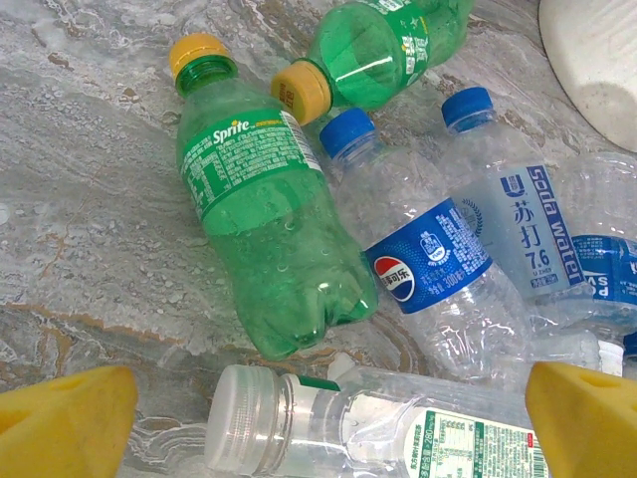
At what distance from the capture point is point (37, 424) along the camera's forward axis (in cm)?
6.4

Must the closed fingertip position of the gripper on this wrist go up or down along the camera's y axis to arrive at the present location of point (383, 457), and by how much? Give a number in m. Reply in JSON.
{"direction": "down", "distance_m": 0.051}

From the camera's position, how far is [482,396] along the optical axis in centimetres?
17.7

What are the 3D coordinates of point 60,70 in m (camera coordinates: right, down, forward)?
(-0.130, -0.083, 0.190)

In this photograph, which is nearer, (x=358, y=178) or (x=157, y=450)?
(x=157, y=450)

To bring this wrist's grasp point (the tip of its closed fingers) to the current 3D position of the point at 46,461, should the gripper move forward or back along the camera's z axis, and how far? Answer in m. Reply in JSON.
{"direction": "back", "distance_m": 0.027}

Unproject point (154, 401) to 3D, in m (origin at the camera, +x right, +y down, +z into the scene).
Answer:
(-0.075, 0.072, 0.172)

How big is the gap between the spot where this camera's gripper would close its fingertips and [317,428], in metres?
0.072

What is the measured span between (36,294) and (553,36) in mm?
469

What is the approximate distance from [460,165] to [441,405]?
0.148 m

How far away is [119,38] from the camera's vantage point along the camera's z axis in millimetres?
207

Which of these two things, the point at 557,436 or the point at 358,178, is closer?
the point at 557,436

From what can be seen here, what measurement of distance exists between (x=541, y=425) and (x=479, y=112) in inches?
8.57

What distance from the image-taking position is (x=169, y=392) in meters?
0.175

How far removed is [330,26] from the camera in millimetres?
216

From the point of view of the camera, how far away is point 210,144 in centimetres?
16.1

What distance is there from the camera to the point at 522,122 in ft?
1.125

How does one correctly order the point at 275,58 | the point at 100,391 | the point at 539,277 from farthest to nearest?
the point at 275,58
the point at 539,277
the point at 100,391

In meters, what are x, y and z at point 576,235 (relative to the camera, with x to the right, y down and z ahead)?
(0.175, -0.003, 0.267)

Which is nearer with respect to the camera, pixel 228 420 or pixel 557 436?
pixel 557 436

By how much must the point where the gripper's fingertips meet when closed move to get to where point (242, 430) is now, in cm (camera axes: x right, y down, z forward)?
(-3.1, 3.5, 4.9)

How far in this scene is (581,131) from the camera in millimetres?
382

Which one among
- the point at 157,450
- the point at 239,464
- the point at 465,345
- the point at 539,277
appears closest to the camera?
the point at 239,464

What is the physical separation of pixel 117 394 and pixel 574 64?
45.2 centimetres

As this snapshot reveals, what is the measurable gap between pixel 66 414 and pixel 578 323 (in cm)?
25.3

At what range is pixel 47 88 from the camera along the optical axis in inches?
7.31

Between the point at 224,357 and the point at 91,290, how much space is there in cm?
6.7
